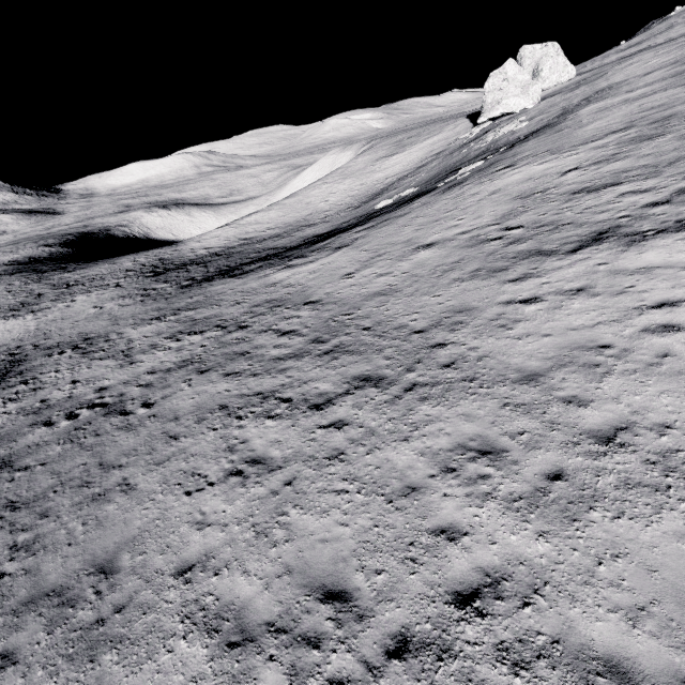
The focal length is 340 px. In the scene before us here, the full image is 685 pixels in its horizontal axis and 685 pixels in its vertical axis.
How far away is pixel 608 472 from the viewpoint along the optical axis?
631cm

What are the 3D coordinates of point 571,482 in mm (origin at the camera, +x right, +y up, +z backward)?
(4272, -2611, -6402)

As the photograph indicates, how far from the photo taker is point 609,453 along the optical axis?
657cm

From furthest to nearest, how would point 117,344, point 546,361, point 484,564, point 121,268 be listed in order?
1. point 121,268
2. point 117,344
3. point 546,361
4. point 484,564

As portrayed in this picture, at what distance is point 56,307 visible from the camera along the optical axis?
3756 cm

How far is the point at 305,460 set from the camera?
8969 millimetres

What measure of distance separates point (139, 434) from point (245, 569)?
7739 mm

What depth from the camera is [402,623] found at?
551 cm

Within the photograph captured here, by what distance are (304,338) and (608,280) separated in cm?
1071

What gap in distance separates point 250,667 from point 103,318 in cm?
3136

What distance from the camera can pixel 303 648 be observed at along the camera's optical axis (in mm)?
5652

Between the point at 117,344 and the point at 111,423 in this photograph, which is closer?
the point at 111,423

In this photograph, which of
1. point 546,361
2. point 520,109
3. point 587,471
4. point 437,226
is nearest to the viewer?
point 587,471

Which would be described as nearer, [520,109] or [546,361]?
[546,361]

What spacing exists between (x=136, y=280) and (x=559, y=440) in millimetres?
45577

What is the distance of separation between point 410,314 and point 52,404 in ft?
57.6

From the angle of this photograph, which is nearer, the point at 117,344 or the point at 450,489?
the point at 450,489

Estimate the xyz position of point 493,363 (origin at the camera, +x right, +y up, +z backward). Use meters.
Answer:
(4.21, -0.58, -9.52)

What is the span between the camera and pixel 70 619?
728 centimetres

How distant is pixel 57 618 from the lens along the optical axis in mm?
7375

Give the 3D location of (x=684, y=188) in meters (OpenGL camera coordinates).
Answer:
(12.58, 5.65, -12.60)

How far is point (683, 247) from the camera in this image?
10.3 meters

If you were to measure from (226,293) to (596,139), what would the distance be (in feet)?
82.9
